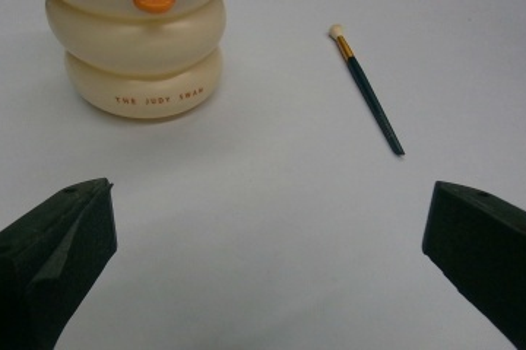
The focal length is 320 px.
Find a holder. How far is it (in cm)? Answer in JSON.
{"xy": [145, 61], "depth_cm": 16.7}
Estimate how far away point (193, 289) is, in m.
0.141
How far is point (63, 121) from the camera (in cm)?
19.7
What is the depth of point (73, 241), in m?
0.068
